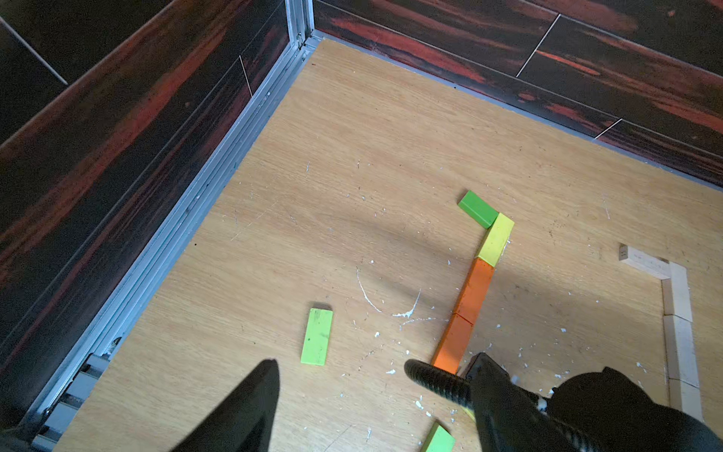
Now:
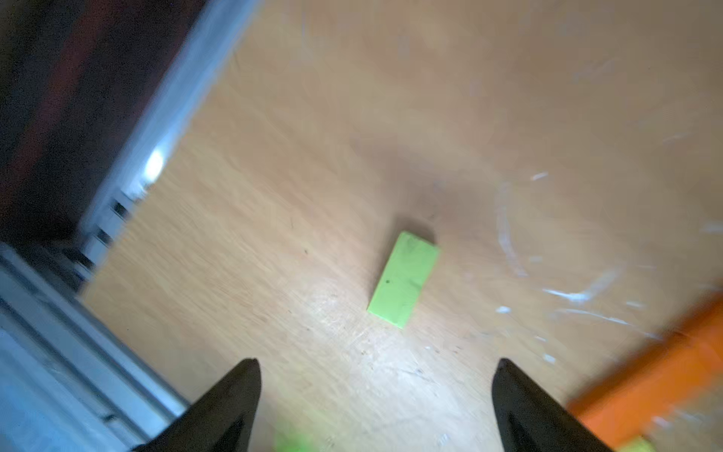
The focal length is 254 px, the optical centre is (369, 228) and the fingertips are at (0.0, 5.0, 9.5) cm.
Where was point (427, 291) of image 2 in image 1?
[333, 339]
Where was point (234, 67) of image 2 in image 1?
[194, 248]
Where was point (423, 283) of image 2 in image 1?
[329, 334]
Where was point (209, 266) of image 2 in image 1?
[181, 380]
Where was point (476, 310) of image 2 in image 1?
[363, 340]
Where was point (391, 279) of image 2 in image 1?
[310, 337]
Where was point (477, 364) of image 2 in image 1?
[373, 372]
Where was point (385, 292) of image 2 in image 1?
[308, 346]
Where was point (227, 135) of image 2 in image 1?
[190, 286]
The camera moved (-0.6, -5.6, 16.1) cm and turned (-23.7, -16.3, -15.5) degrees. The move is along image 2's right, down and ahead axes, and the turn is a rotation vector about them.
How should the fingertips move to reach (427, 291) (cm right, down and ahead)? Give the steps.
Same point in image 1: (333, 339)
Lens distortion: small, but non-square pixels can throw off triangulation
Depth ≈ 18.8 cm
Right of the camera ≈ 4.3 cm
Down from the camera ≈ 4.4 cm
Offset = (right, down, depth) − fingertips = (4.3, 4.4, 18.8) − (0.0, 5.0, 9.5) = (4.3, -0.6, 9.3) cm
If I closed now, would that point be between the fingertips? no
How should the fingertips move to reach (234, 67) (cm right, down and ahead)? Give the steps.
Same point in image 1: (194, 248)
Lens distortion: small
Without the rotation = (194, 248) rotated by (23.7, 16.3, 15.5) degrees = (290, 108)
Parallax in x = 290 − 234 = 56 px
Pixels from centre = 290 − 369 = -79 px
Depth = (focal length × move right − pixels from centre × move ahead) ÷ parallax = (254 × (-0.6) − (-79) × 16.1) ÷ 56 = (-152.4 − (-1271.9)) ÷ 56 = 1119.5 ÷ 56 = 20.0 cm
Right of the camera ≈ -10.7 cm
Down from the camera ≈ -11.9 cm
Offset = (right, down, depth) − fingertips = (-10.7, -11.9, 20.0) − (0.0, 5.0, 9.5) = (-10.7, -16.9, 10.5) cm
If I closed now, would that point be between the fingertips? no
